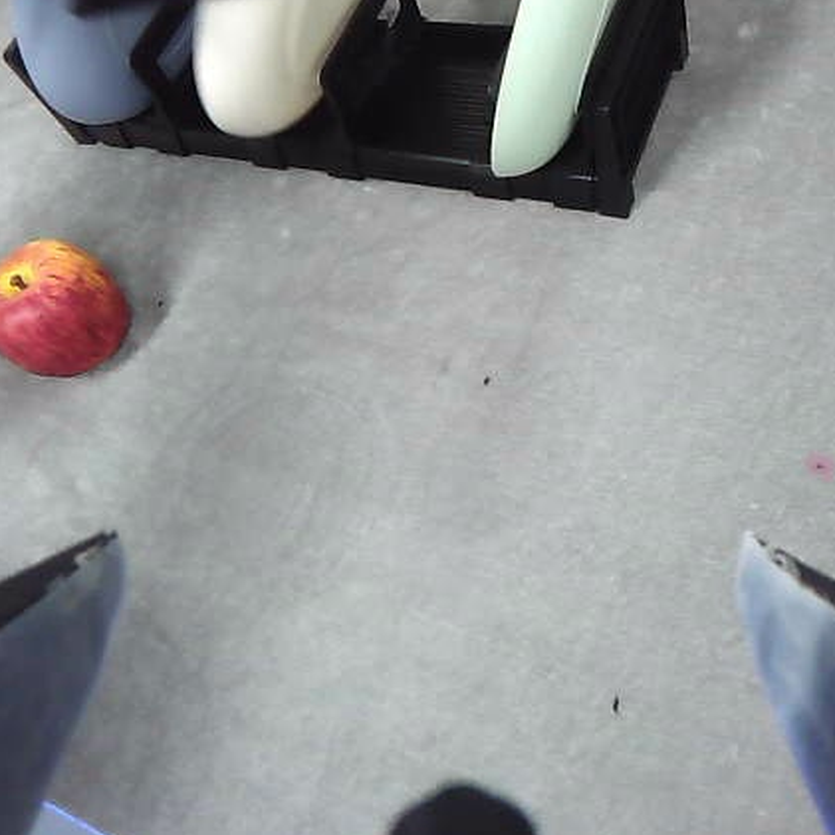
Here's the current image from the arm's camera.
> Is the apple at x=52, y=308's width under 10 centimetres? Answer yes or no.
yes
> Distance of the rack at x=437, y=90 from the lens? Use a full sentence.
From where the picture was taken, the rack at x=437, y=90 is about 54.4 centimetres away.
> Estimate the distance from the camera to the apple at x=52, y=308. Use a full sentence.
Relative to the camera, the apple at x=52, y=308 sits at a depth of 47.4 centimetres.
